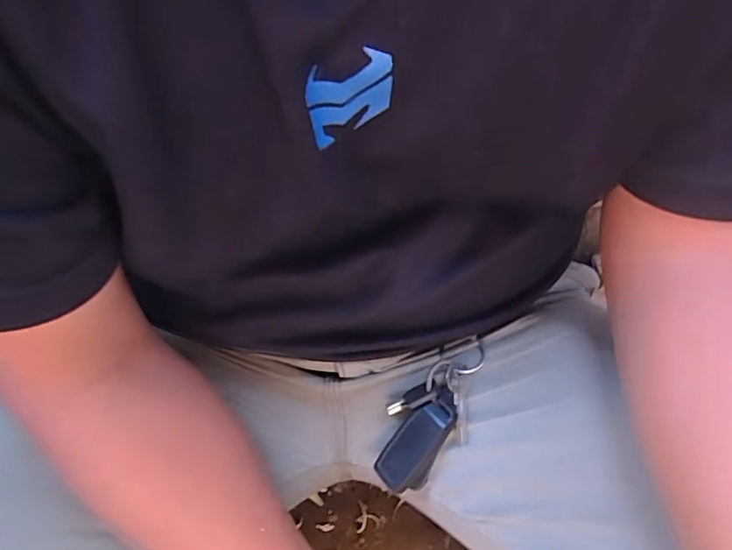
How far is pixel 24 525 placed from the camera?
0.278 metres

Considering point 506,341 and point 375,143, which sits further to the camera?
point 506,341

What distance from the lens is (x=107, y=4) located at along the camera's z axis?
0.474 ft

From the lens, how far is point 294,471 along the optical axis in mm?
394

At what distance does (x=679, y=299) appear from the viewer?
0.270 m

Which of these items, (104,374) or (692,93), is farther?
(104,374)

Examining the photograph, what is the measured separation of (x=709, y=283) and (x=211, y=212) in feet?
0.777

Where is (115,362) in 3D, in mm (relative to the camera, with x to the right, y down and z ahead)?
(-126, 44, 272)

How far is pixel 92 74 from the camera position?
154mm

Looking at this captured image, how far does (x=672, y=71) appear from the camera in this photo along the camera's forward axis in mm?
215

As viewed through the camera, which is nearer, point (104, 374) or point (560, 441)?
point (104, 374)

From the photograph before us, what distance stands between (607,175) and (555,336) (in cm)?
13.2

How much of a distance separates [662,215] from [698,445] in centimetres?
11.3

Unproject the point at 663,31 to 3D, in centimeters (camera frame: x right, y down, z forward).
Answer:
(11.1, -9.0, 20.1)

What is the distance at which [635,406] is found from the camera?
0.280m

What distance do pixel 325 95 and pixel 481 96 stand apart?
63 mm

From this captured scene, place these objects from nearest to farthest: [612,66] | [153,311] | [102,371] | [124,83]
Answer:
[124,83], [612,66], [102,371], [153,311]

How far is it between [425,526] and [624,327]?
464 millimetres

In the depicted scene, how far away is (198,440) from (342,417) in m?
0.111

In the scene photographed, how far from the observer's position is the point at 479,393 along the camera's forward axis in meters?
0.358

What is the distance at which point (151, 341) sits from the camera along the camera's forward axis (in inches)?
11.72

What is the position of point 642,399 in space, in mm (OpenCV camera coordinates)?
(141, 64, 276)

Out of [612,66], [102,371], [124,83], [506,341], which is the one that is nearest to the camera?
[124,83]
